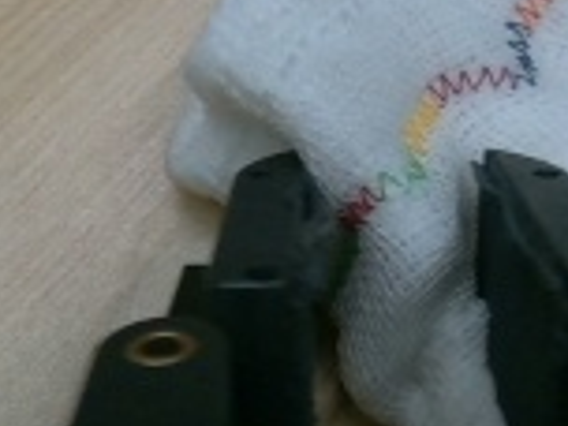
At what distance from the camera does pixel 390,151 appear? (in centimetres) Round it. Roughly 9 centimetres.
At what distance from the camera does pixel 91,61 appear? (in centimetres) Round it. Roughly 12 centimetres.
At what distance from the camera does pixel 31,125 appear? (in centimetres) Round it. Roughly 12 centimetres.
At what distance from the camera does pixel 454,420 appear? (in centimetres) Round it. Roughly 9 centimetres.
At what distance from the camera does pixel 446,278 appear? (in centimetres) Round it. Roughly 9 centimetres.
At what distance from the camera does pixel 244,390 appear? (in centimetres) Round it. Roughly 7 centimetres.
